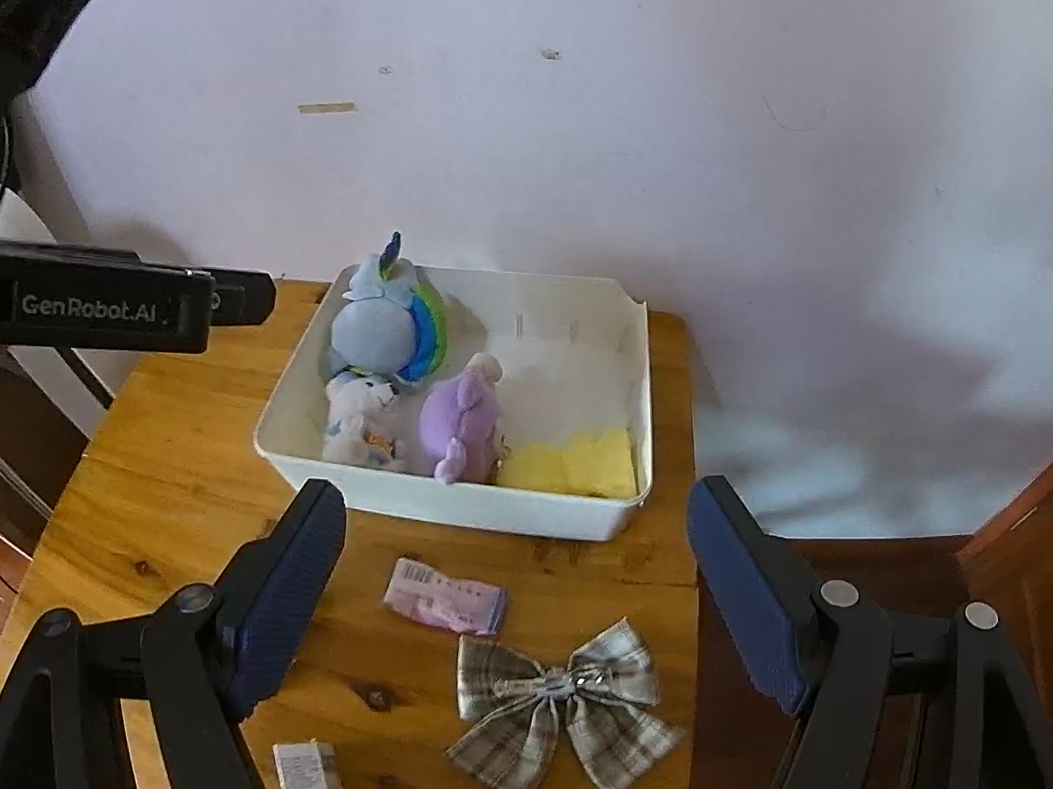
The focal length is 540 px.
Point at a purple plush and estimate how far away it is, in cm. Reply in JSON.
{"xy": [458, 427], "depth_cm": 39.1}
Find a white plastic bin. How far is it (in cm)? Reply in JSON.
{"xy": [565, 341], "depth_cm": 58.2}
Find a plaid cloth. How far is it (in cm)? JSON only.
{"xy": [604, 685], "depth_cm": 30.4}
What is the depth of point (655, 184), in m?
0.50
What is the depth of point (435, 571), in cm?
37.4
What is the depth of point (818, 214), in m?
0.47
